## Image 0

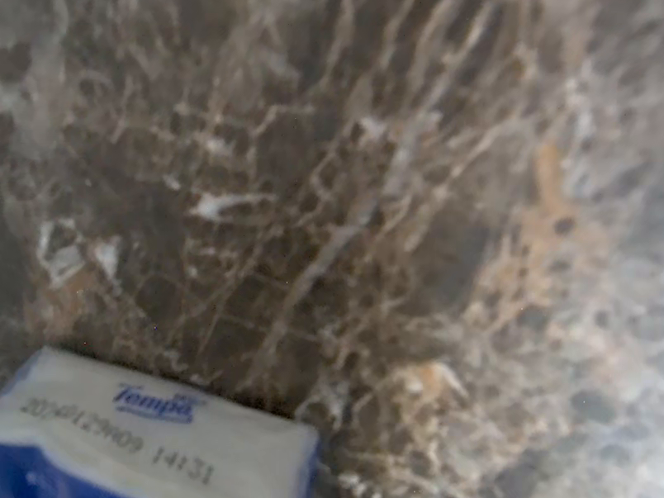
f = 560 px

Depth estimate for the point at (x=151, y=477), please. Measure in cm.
Approximately 7.4 centimeters

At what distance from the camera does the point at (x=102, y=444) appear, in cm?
Approximately 7.7 centimeters

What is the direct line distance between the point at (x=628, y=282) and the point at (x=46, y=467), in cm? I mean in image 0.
Approximately 8.0 centimeters

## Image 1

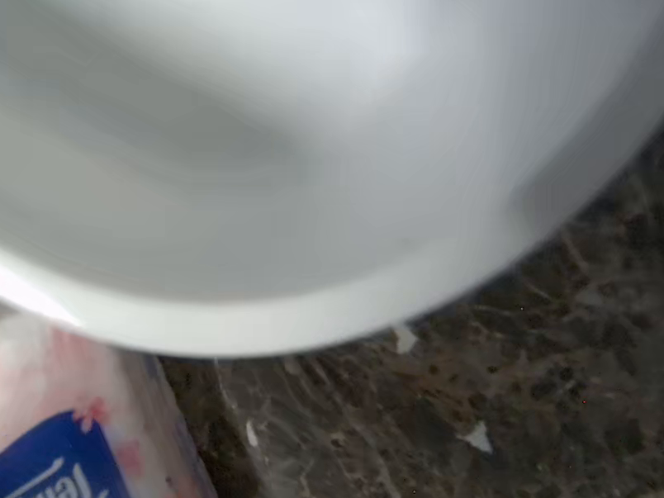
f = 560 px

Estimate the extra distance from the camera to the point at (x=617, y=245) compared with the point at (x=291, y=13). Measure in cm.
Approximately 2.6 centimeters

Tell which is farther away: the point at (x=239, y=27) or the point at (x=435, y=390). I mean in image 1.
The point at (x=435, y=390)

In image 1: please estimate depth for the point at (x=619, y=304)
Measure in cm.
Approximately 14.0 centimeters

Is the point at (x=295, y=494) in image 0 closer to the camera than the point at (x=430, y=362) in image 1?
Yes

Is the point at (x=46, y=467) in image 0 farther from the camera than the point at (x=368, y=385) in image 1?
No

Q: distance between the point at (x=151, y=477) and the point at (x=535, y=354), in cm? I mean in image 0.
Approximately 5.5 centimeters

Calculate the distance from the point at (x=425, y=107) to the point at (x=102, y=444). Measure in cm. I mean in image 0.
Approximately 6.2 centimeters

